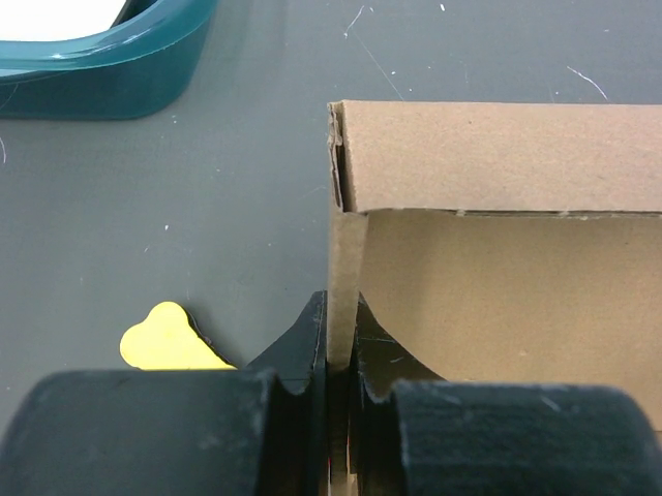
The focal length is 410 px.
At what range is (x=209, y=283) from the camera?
247 millimetres

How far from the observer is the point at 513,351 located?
177mm

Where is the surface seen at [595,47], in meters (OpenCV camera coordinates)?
(0.218, -0.170, 0.336)

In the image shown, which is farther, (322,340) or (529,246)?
(529,246)

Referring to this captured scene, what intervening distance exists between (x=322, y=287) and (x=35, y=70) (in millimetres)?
191

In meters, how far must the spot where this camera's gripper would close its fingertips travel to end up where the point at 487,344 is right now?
0.073

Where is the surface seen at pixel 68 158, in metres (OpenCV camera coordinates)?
(-0.184, -0.062, 0.275)

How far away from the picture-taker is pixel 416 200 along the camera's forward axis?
0.258ft

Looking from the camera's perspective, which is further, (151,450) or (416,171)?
(416,171)

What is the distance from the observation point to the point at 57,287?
242 millimetres

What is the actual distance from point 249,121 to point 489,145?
0.232 meters

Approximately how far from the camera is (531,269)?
159mm

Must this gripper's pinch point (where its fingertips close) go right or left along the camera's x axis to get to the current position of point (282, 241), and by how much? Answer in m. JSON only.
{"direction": "left", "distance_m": 0.035}

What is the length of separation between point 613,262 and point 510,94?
0.201m

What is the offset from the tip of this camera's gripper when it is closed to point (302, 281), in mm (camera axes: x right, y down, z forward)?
(-22, 1, 100)

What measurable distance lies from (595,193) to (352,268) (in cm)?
5.3

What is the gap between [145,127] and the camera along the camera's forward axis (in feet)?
0.942

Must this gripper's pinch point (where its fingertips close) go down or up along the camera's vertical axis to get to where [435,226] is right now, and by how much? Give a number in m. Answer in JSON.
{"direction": "up", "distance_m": 0.027}

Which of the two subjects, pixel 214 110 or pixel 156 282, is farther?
pixel 214 110

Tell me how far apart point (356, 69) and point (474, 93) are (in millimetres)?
93

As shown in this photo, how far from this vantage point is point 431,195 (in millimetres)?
80

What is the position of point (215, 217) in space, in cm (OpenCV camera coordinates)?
(-7.9, -2.0, 26.3)

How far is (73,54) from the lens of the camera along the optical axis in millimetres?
203

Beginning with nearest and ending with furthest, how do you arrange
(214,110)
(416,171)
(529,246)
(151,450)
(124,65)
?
(151,450)
(416,171)
(529,246)
(124,65)
(214,110)

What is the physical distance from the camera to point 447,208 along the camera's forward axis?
0.077 metres

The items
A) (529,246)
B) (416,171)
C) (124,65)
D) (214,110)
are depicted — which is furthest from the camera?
(214,110)
